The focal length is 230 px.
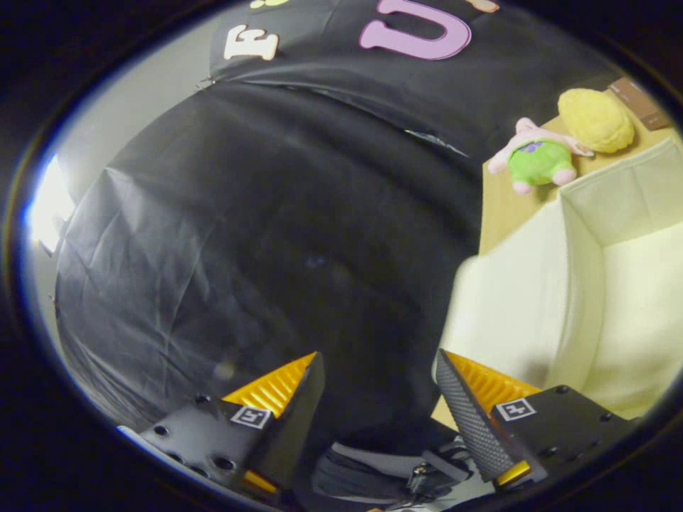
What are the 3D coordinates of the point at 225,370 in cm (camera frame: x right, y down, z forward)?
(-27.9, 28.8, 42.2)

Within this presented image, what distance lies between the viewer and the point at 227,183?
0.527m

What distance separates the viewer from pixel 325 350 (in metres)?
0.498

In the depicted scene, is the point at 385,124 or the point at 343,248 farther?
the point at 385,124

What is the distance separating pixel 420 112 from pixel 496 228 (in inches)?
21.99

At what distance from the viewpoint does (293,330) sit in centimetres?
49.5

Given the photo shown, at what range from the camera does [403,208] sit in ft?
2.083

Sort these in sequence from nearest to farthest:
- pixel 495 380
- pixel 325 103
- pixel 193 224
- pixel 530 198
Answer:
pixel 495 380
pixel 530 198
pixel 193 224
pixel 325 103

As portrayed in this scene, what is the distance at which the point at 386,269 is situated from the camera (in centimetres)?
58.9

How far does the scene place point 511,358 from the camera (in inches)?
9.73

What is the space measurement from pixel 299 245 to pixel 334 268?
3.99 inches

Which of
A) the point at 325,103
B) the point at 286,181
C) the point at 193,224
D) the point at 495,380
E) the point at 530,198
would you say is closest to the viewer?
the point at 495,380

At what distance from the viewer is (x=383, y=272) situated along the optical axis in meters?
0.585

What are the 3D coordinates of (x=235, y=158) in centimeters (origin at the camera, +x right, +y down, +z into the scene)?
(-30.3, -30.4, 54.7)

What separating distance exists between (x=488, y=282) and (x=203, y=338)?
2.080 ft

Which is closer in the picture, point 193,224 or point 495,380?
point 495,380

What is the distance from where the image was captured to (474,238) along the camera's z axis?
2.142 ft

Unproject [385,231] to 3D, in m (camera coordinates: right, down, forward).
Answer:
(0.114, -0.075, 0.608)

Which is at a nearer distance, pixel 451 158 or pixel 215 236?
pixel 215 236

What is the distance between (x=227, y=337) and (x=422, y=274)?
0.532m

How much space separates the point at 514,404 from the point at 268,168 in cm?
66.3

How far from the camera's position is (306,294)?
522 mm

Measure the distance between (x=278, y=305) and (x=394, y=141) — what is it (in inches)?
26.06
